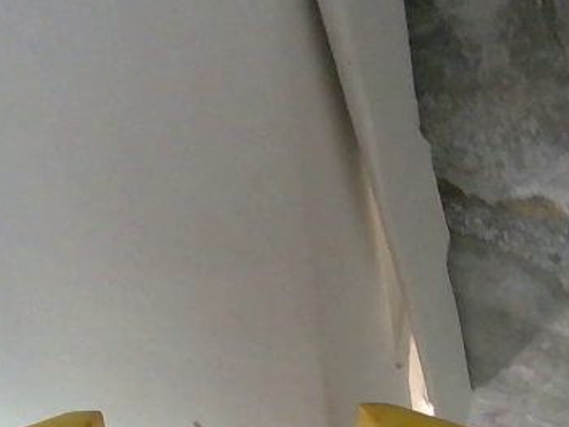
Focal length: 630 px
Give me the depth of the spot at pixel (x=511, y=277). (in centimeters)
13.4
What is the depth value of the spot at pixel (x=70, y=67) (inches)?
4.1
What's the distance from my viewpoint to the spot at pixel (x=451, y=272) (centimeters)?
14.1
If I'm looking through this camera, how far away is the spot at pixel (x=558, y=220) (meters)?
0.122
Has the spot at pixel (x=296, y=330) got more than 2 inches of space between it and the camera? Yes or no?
Yes.
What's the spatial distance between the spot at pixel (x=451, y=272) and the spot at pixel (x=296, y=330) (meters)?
0.053
